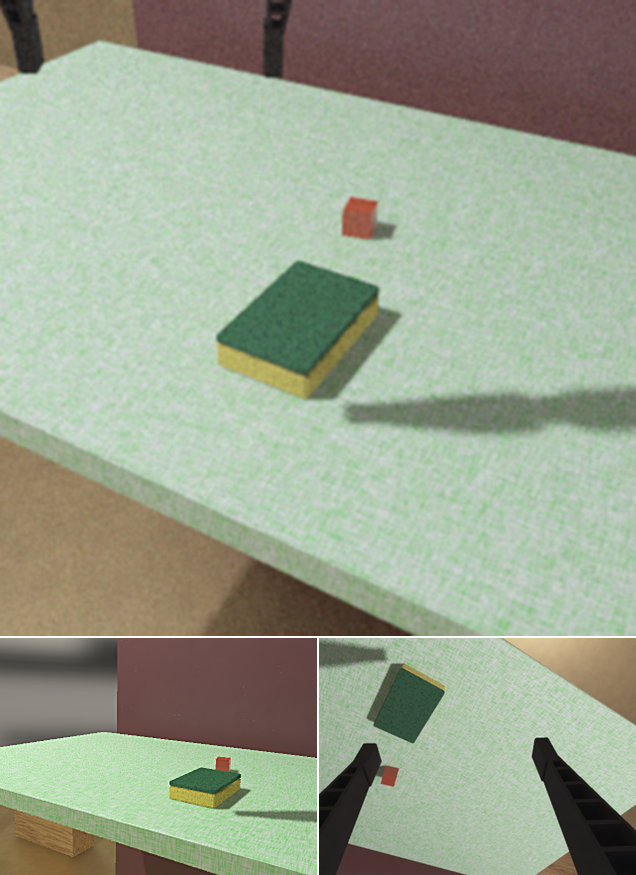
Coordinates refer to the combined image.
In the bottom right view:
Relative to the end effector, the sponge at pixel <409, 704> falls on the left.
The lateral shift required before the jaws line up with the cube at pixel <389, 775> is 4.9 inches left.
